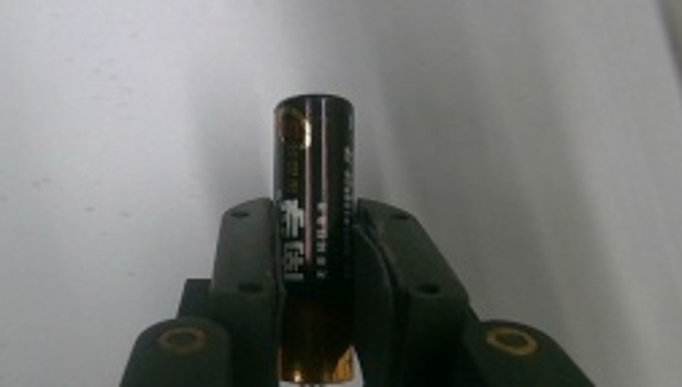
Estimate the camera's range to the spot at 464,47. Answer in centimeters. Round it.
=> 14 centimeters.
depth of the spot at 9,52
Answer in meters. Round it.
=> 0.13 meters.
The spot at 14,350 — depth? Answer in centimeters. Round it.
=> 12 centimeters.
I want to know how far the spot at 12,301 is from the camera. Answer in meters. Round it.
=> 0.12 meters.
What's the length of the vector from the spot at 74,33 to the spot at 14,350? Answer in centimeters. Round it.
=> 7 centimeters.
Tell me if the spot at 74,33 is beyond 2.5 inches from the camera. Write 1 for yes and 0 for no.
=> 1
